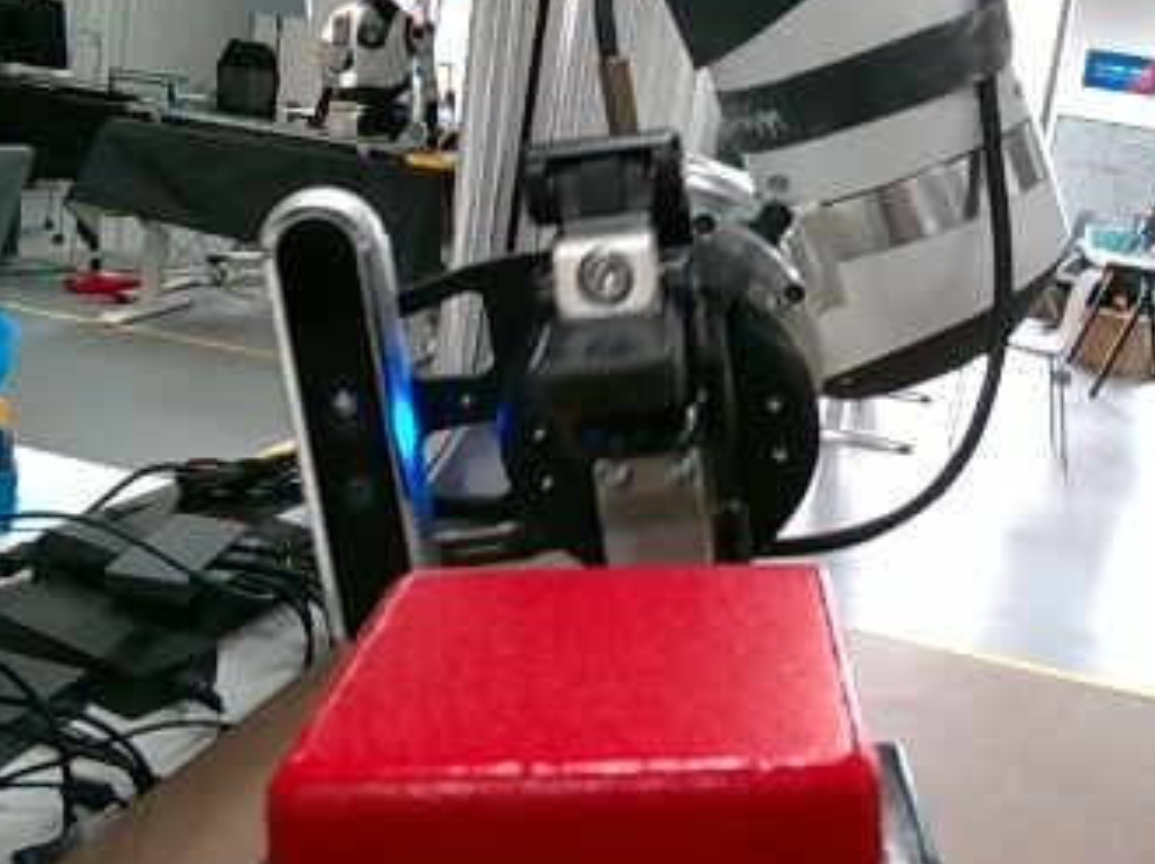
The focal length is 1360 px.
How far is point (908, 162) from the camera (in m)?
0.44
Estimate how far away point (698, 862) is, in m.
0.11
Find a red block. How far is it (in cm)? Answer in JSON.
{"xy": [572, 806], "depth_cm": 10.8}
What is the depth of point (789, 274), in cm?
43.0
